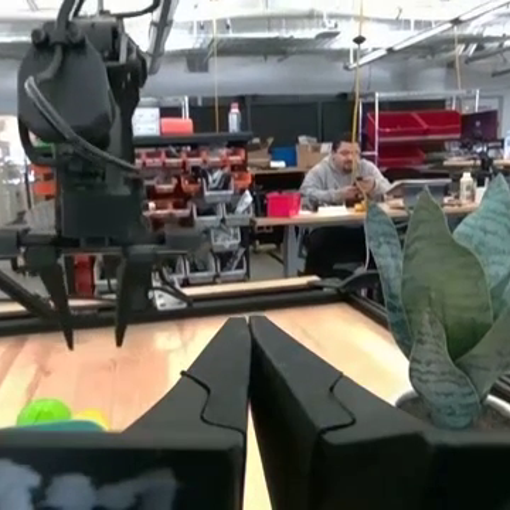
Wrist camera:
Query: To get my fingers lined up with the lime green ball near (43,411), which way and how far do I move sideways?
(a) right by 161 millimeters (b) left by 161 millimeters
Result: b
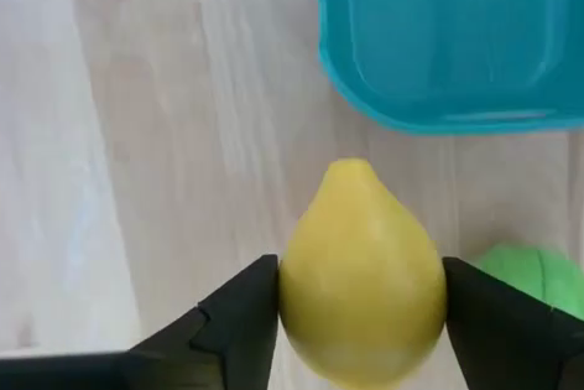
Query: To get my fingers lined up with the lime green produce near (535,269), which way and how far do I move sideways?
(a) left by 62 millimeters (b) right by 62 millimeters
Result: b
